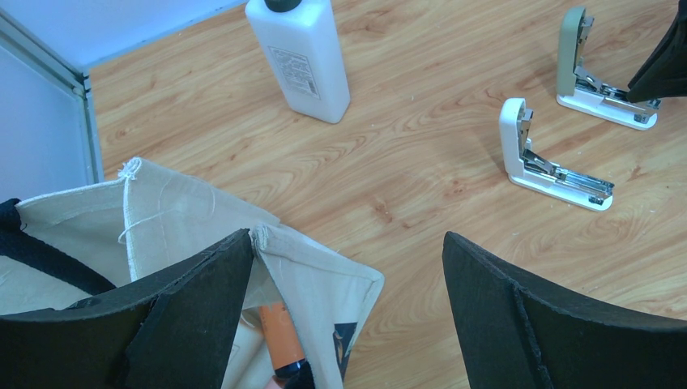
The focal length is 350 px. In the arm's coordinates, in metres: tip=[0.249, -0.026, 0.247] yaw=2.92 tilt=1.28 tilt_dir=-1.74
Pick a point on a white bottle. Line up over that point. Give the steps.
White bottle: at (292, 23)
Where the gripper would land: (382, 300)
Gap right in the picture ≈ -0.065 m
Gap up in the picture ≈ 0.222 m
Picture right, in the arm's axes = (cos(yaw), sin(yaw)) = (cos(2.92), sin(2.92)) = (-0.976, 0.220)
Picture up, in the arm's axes = (-sin(yaw), cos(yaw)) = (-0.220, -0.976)
Move = gap right * picture right + gap up * picture up = -0.065 * (-0.976, 0.220) + 0.222 * (-0.220, -0.976) = (0.015, -0.231) m
Target = tip + move = (0.249, -0.026) + (0.015, -0.231) = (0.264, -0.257) m
Length of the move = sqrt(0.015^2 + (-0.231)^2) = 0.231 m
Already lined up (within 0.02 m)? 0.231 >= 0.02, so no
